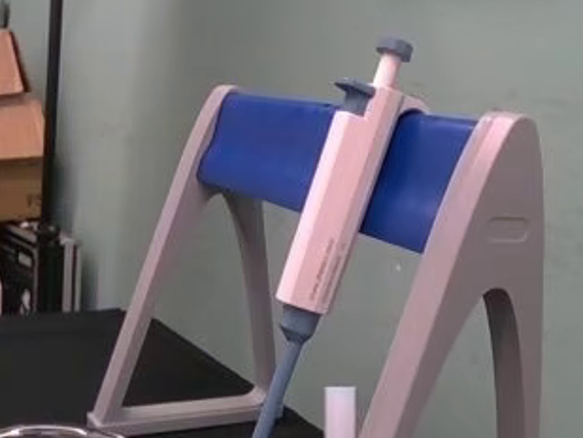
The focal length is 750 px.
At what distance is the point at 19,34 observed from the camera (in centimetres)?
222.4

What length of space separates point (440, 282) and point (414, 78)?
0.63 meters

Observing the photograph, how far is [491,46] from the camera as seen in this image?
2.711ft

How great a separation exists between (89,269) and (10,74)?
0.50 meters

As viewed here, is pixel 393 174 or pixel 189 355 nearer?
pixel 393 174

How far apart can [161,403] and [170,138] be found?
869 millimetres

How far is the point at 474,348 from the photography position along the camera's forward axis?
2.710ft

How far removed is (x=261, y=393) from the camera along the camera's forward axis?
647 mm

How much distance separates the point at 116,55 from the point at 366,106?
4.514ft

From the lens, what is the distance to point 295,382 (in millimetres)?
1102

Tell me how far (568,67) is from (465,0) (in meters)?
0.17

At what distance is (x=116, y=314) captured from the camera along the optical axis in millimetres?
875

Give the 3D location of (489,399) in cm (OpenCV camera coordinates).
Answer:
(22.0, 20.1, 80.7)

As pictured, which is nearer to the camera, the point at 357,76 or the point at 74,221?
the point at 357,76

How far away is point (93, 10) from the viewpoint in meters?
1.75

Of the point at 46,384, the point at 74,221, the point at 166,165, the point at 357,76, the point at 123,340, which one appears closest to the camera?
the point at 123,340

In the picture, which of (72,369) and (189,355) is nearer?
(72,369)

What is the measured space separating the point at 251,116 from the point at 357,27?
53.4cm

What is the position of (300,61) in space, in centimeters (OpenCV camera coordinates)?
(1.4, -22.9, 110.8)

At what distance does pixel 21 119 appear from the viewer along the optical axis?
181.4cm

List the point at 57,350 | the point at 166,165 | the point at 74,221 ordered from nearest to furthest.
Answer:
the point at 57,350, the point at 166,165, the point at 74,221

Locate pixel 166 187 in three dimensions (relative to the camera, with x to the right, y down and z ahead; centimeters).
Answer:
(-24.1, -5.8, 146.0)

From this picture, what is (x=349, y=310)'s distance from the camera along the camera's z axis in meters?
1.00
